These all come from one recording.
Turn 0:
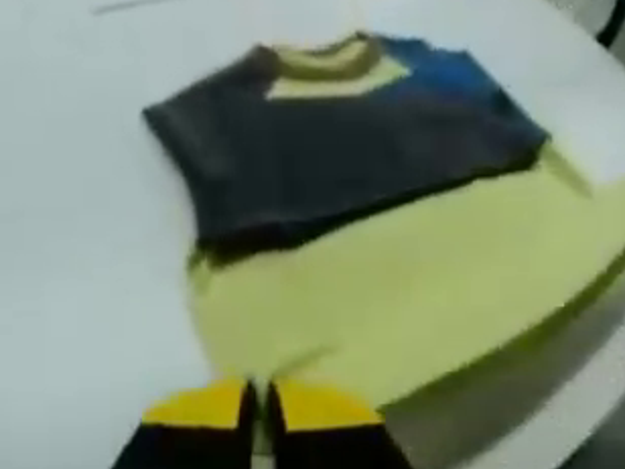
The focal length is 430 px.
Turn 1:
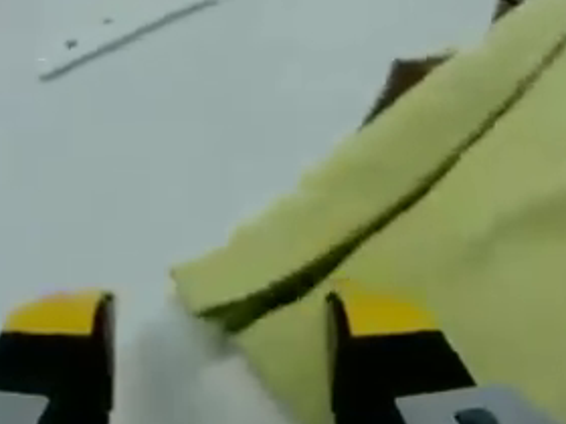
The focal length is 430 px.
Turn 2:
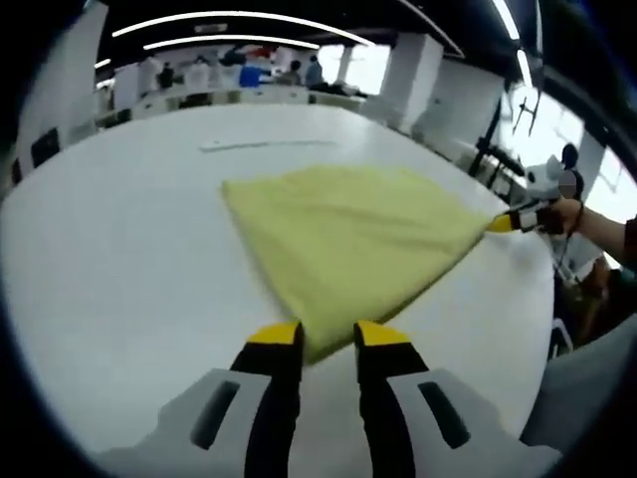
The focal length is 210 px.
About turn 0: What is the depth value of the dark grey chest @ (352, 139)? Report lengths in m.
Depth: 0.323 meters.
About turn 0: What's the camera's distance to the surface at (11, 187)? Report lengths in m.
0.261 meters.
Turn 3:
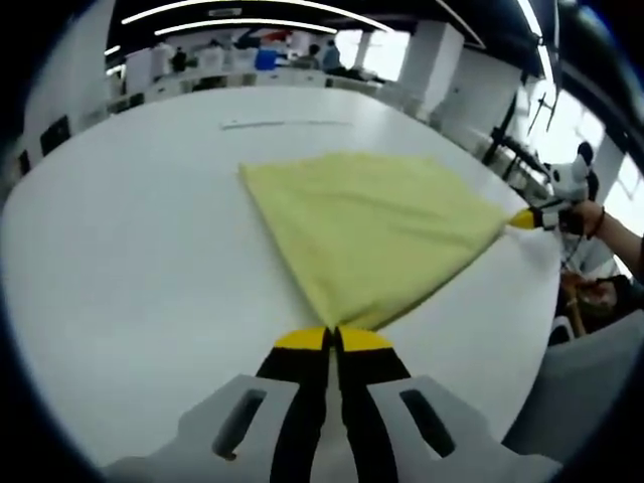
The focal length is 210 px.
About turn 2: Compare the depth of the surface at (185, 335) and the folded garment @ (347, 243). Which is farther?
The folded garment @ (347, 243) is more distant.
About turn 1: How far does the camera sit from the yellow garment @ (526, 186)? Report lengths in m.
0.138 meters from the camera.
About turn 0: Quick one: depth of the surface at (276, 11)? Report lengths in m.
Looks like 0.435 meters.
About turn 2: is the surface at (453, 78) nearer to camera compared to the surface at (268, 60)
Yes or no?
Yes.
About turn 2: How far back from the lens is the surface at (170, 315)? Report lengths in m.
0.108 meters from the camera.
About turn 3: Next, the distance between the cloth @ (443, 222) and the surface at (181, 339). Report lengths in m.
It's about 0.273 meters.
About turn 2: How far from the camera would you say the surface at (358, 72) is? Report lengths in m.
It's about 4.307 meters away.
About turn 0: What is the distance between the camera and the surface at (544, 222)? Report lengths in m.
About 0.298 meters.
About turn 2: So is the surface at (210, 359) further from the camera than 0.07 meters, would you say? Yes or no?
Yes.
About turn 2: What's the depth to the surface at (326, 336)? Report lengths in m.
The surface at (326, 336) sits about 0.123 meters away.
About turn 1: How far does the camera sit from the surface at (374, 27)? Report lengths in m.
The depth is 0.223 meters.
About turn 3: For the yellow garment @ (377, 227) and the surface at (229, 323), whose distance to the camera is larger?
My answer is the yellow garment @ (377, 227).
